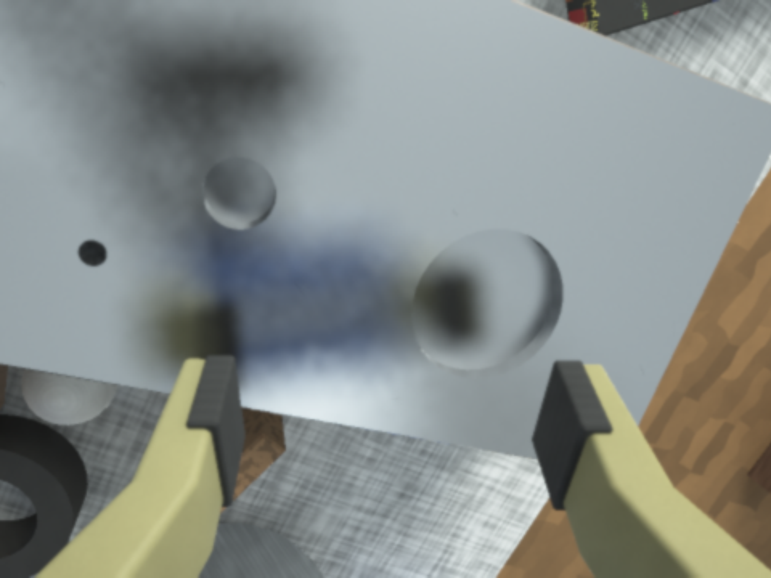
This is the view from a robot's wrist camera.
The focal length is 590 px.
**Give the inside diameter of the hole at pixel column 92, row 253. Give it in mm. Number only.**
6

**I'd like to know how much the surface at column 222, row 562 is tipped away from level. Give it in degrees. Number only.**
90

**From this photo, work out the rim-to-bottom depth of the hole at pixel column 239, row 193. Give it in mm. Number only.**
6

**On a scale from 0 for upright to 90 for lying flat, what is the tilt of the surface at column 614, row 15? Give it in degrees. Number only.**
90

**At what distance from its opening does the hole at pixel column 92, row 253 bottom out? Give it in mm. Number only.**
11

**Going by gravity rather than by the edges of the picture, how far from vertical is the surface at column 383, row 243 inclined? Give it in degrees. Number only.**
90

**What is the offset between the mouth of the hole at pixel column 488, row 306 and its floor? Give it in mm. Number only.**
5

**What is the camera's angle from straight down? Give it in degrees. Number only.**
23

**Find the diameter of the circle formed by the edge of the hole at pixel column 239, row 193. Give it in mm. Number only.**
16

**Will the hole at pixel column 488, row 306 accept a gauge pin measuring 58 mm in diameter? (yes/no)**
No

